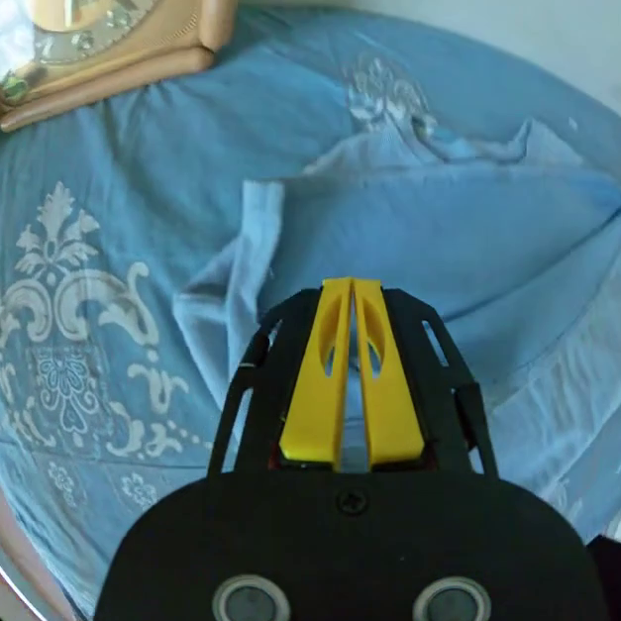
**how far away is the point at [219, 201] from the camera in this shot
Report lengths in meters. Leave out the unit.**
0.312

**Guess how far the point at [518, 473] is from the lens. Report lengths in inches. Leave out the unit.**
11.7

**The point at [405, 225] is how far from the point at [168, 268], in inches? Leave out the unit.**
11.5

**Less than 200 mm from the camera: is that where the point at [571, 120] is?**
No

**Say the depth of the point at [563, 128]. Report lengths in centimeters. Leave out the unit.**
37.1

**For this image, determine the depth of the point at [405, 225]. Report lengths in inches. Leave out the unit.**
12.8

